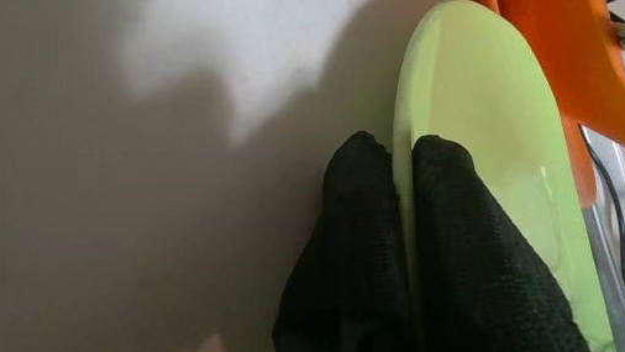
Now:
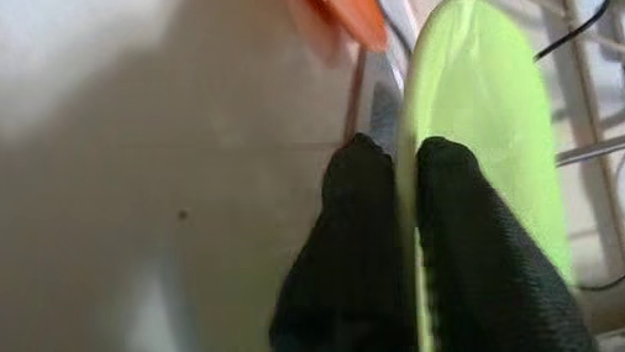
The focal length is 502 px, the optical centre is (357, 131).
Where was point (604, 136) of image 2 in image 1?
out of view
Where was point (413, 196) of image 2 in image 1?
on the gripper
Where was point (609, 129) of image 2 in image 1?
out of view
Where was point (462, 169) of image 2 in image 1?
on the gripper
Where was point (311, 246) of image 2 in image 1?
on the gripper
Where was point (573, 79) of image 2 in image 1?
out of view
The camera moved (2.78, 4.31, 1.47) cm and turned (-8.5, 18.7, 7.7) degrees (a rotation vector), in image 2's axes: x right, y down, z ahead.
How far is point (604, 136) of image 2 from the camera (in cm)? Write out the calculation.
In image 1: out of view, so can't triangulate
Depth ≈ 59.8 cm
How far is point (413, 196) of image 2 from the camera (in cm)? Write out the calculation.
In image 1: it moves with the camera, so can't triangulate
Depth ≈ 8.3 cm
